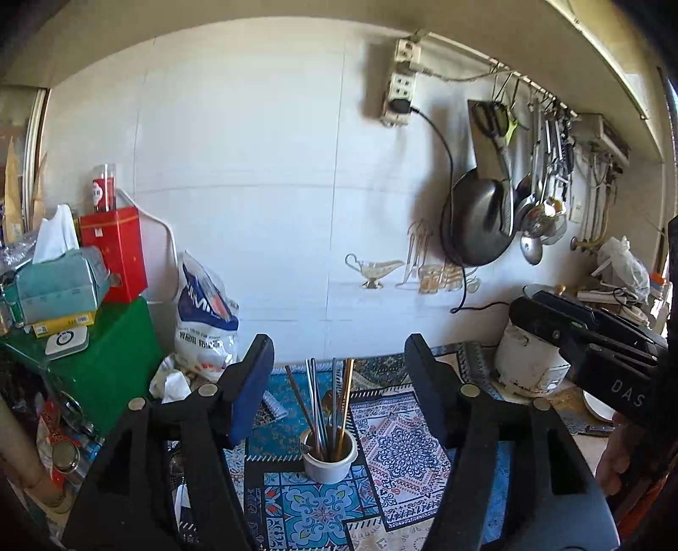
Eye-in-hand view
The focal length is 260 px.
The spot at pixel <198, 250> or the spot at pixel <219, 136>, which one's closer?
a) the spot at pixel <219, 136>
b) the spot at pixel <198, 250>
a
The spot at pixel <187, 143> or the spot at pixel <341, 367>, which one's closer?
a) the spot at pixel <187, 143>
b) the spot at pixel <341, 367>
a
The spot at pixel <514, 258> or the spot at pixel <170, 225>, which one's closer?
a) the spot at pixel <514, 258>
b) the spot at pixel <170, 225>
b
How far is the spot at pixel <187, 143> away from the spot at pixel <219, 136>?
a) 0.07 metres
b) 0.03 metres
a
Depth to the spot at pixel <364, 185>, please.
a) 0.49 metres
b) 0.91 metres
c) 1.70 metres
a
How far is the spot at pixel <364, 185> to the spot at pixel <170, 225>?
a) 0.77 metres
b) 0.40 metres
b
